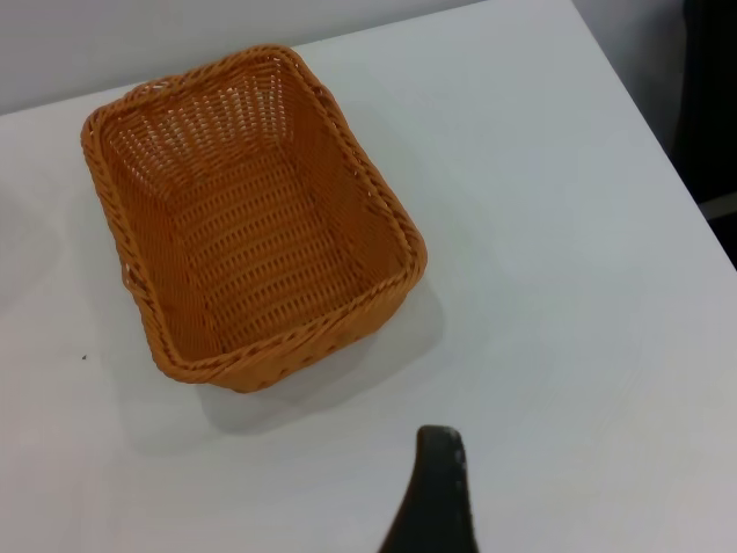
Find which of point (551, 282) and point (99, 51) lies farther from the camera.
point (99, 51)
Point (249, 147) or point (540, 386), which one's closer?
point (540, 386)
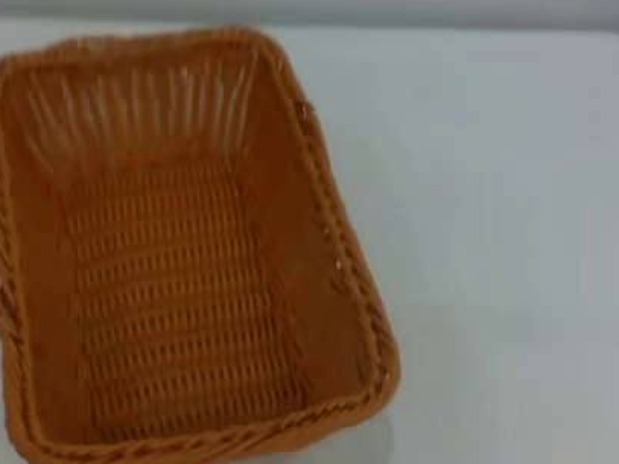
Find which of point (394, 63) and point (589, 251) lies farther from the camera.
point (394, 63)
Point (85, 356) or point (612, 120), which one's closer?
point (85, 356)
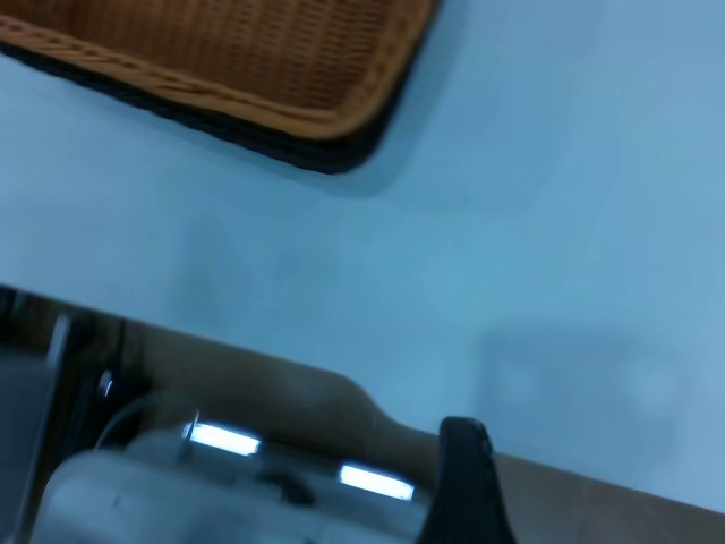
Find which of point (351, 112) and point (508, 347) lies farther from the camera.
point (508, 347)
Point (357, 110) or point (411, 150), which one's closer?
point (357, 110)
